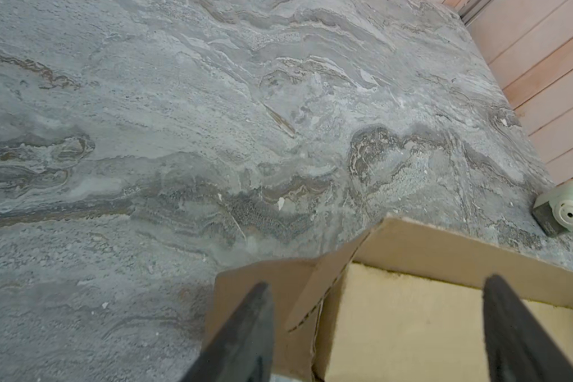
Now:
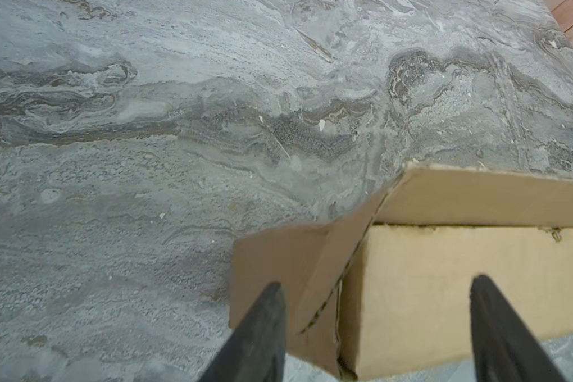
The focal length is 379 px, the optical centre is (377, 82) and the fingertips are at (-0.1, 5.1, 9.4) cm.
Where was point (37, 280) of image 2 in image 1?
out of view
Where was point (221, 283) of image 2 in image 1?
out of view
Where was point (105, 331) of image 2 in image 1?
out of view
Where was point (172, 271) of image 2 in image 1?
[109, 369]
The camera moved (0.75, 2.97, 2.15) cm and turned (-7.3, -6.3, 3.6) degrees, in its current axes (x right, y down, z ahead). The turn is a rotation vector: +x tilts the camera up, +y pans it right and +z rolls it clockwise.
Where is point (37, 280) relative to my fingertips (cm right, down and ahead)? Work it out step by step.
In image 1: out of view, so can't triangulate
Estimated depth ≈ 23.6 cm
Right of the camera ≈ -21.2 cm
Down from the camera ≈ 11.5 cm
From the fingertips = (right, down, depth) - fingertips = (-21.2, 11.5, 23.6) - (-0.1, 5.1, 9.4) = (-21.1, 6.4, 14.2) cm
Is that point where the fingertips would close? no
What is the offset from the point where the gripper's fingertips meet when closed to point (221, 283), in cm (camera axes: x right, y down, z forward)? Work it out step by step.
In image 1: out of view, so can't triangulate
Estimated depth ≈ 28.3 cm
Right of the camera ≈ -11.7 cm
Down from the camera ≈ 14.1 cm
From the fingertips = (right, down, depth) - fingertips = (-11.7, 14.1, 28.3) - (-0.1, 5.1, 9.4) = (-11.6, 9.0, 18.9) cm
Is that point where the fingertips would close? no
